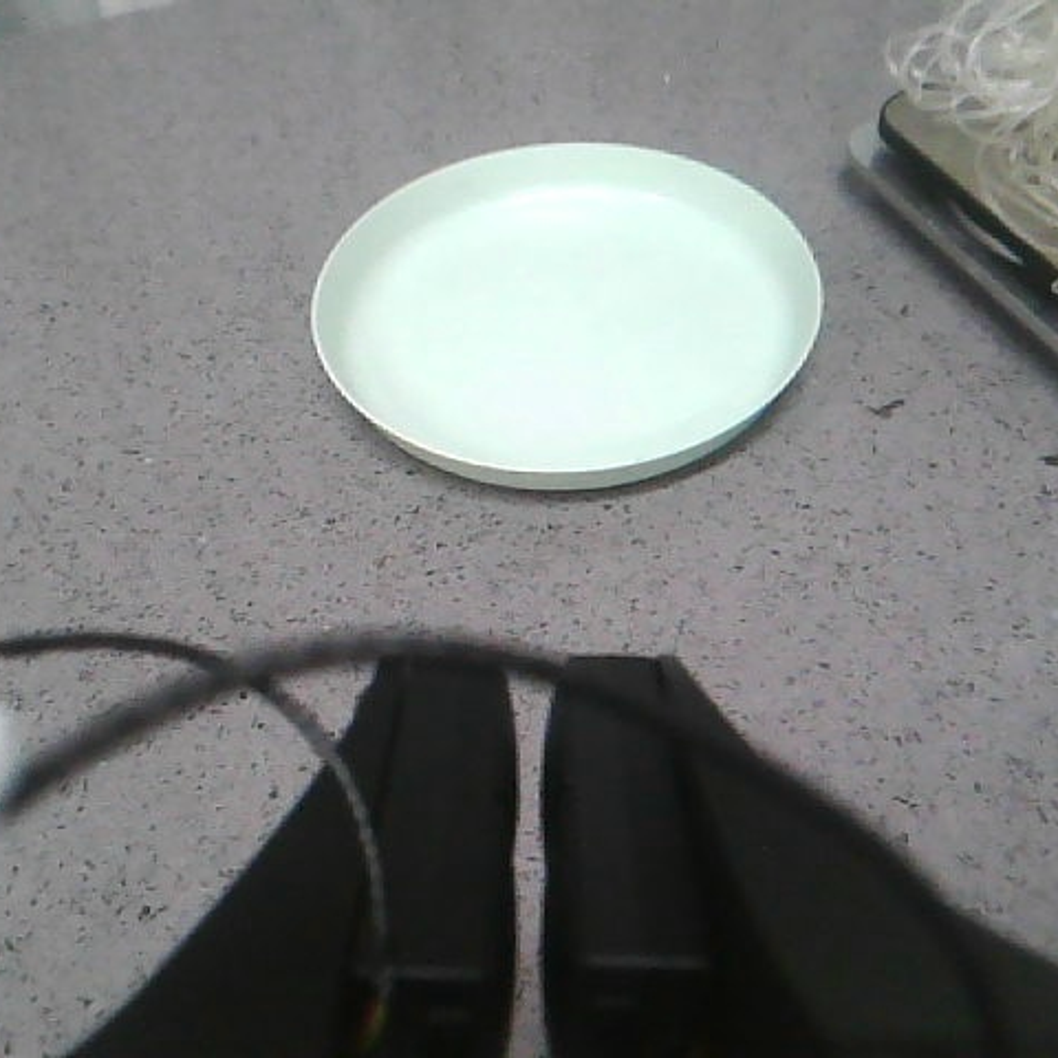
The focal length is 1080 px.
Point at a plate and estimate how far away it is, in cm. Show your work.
Position in the image: (556, 314)
Edge pixels: (311, 316), (818, 316)
Size in the image = 818 − 311 = 507 px
Actual size ≈ 18.1 cm
Depth = focal length × actual size ÷ size in the image = 1080 × 18.1 ÷ 507 = 38.6 cm
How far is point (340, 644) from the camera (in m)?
0.321
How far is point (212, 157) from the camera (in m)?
0.509
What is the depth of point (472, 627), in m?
0.323
